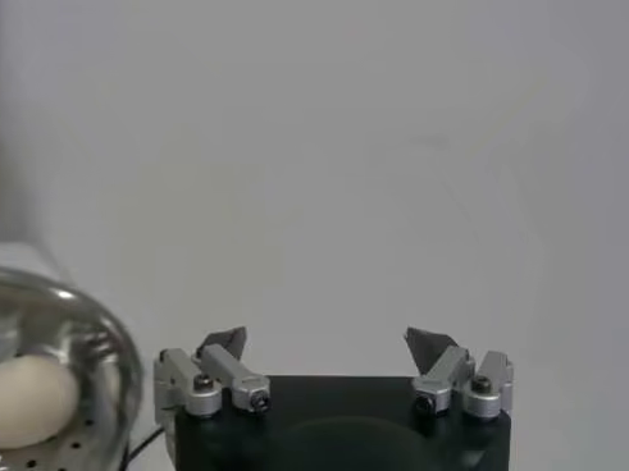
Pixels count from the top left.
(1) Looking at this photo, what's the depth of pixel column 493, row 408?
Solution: 141 millimetres.
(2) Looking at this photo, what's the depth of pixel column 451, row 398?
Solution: 152 millimetres.
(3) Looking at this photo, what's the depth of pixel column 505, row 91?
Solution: 318 millimetres.
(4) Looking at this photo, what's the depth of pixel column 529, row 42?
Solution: 306 millimetres.
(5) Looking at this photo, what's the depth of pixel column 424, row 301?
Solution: 369 millimetres.
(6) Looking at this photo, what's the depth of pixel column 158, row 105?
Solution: 572 millimetres.
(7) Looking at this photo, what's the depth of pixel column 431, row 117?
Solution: 353 millimetres.
